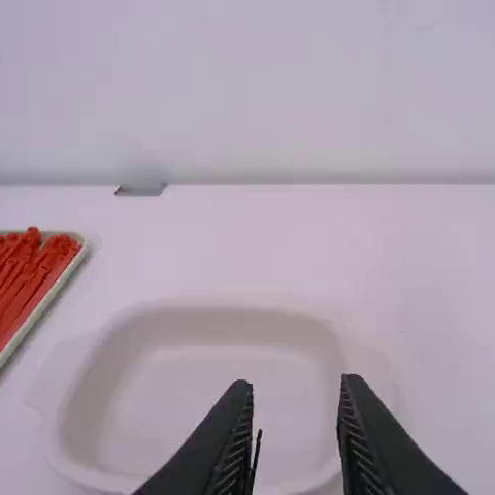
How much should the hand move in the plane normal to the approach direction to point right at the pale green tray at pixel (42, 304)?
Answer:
Move the gripper 230 mm left and 128 mm down.
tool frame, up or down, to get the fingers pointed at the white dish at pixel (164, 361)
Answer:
In the gripper's own frame, pointing straight at the white dish at pixel (164, 361) requires the gripper to move down.
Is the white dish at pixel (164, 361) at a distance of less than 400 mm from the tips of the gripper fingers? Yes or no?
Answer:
yes
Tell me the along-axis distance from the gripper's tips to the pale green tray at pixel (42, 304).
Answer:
Around 234 mm to go.
